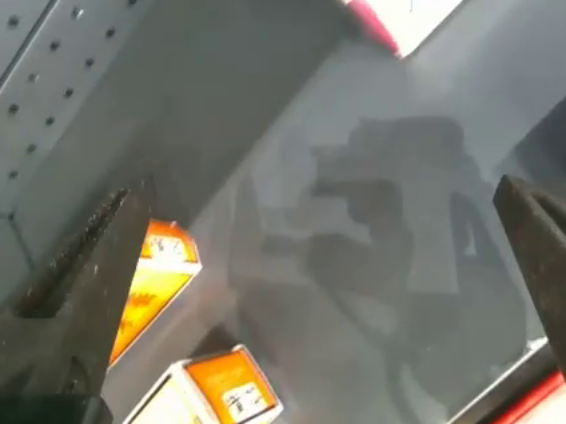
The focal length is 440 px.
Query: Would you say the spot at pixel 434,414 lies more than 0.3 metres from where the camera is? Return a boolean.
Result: False
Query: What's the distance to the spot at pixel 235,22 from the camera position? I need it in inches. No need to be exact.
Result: 10 inches, roughly.
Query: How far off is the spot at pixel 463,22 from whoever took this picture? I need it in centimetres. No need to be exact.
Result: Maybe 19 centimetres.
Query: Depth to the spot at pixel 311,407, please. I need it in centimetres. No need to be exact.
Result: Depth: 19 centimetres.
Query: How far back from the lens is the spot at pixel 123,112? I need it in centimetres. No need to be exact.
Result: It's roughly 29 centimetres from the lens.
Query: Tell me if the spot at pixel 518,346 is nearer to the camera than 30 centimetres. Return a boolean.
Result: True
